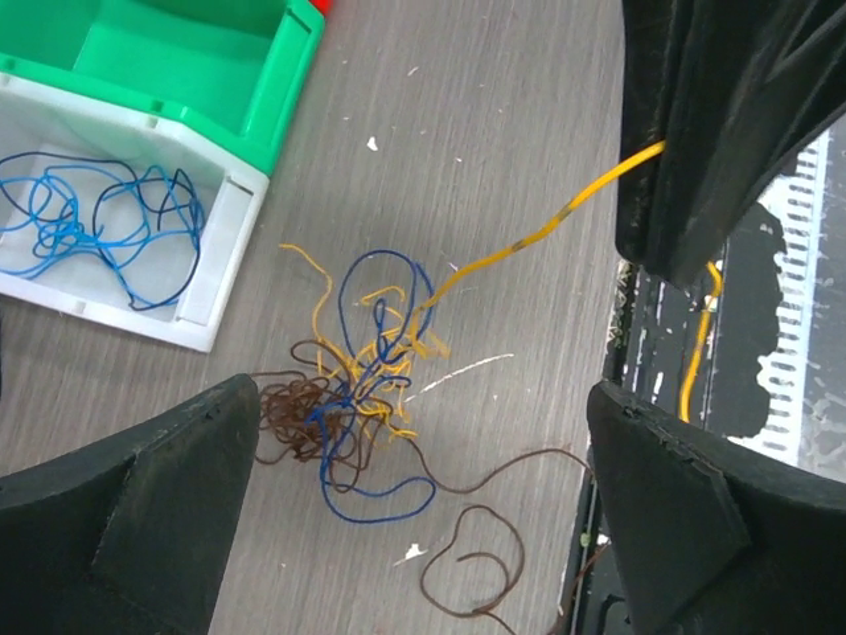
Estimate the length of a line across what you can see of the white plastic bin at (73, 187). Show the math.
Real size ≈ 11.9 cm
Opposite edges: (39, 304), (99, 103)
Size in pixels = √((99 - 39)² + (304 - 103)²) = 210 px
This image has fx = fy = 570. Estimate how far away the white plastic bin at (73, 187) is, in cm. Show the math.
Depth = focal length · real size / size in pixels = 570 · 11.9 / 210 = 32.3 cm
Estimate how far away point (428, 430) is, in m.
0.380
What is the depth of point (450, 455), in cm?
37.8
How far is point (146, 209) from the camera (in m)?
0.388
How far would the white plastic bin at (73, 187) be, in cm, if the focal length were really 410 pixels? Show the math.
Depth = focal length · real size / size in pixels = 410 · 11.9 / 210 = 23.2 cm
